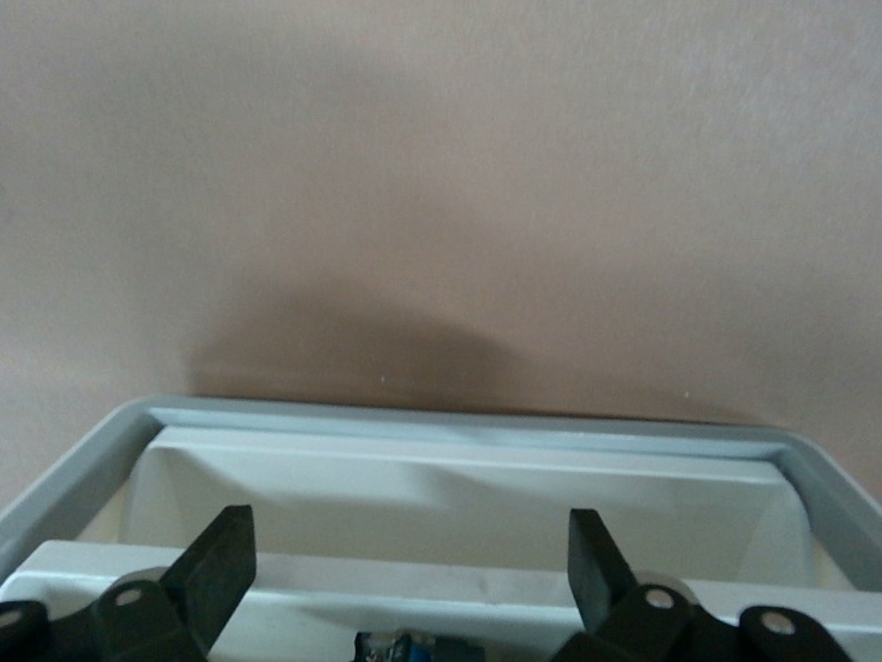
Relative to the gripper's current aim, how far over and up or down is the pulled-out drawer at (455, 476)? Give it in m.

0.014 meters to the right, 0.004 meters up.

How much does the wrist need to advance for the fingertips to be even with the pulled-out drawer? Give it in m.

Around 0.043 meters.

